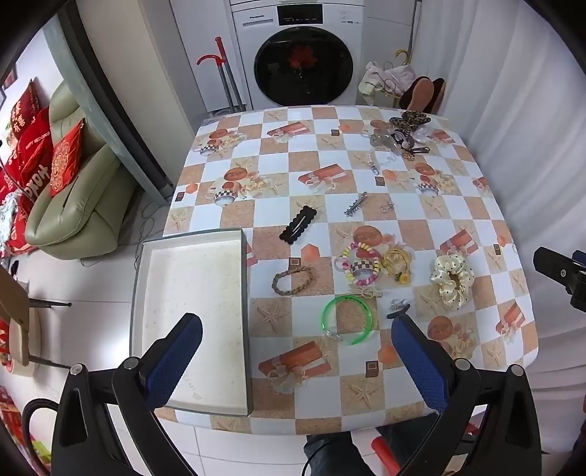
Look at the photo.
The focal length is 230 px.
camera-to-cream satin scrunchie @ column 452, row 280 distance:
30.8 centimetres
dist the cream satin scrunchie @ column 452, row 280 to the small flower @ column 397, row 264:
10.3 centimetres
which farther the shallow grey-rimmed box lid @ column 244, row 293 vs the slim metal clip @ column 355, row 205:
the slim metal clip
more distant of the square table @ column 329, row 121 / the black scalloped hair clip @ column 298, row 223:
the square table
